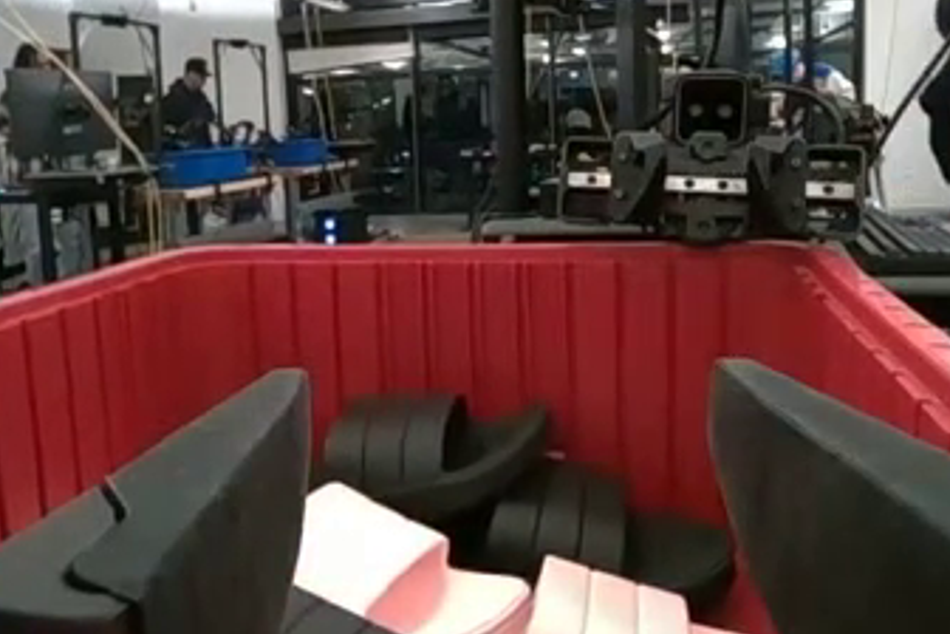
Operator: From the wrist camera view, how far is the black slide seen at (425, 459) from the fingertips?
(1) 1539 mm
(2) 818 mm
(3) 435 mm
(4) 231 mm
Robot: (3) 435 mm
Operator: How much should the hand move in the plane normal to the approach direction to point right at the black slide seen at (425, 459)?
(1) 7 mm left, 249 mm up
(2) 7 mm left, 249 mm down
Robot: (2) 7 mm left, 249 mm down
